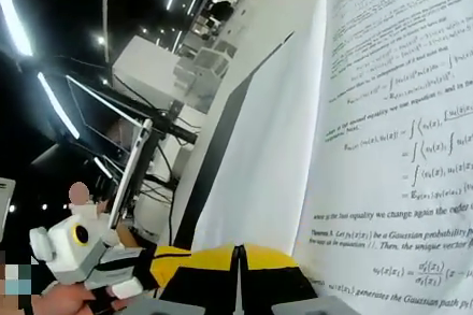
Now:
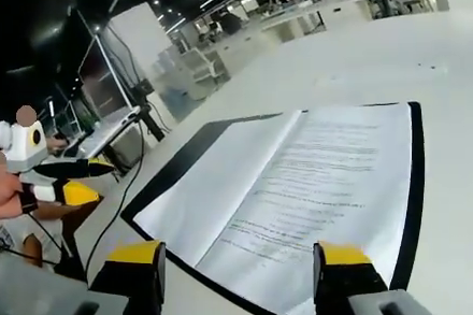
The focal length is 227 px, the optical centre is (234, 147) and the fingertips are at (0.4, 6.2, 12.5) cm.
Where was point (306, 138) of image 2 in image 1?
[357, 6]
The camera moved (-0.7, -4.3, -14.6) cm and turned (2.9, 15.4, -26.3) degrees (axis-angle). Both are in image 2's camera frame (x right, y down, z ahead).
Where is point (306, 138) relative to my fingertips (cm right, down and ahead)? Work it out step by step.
Same point in image 1: (357, 6)
Lens distortion: too large to triangulate
Estimated depth ~ 30.9 cm
Right of the camera ~ 10.2 cm
Down from the camera ~ -1.4 cm
From the fingertips = (right, down, depth) - fingertips = (10.2, -1.4, 30.9) - (0.4, 6.2, 12.5) = (9.8, -7.6, 18.4) cm
Between the fingers? no
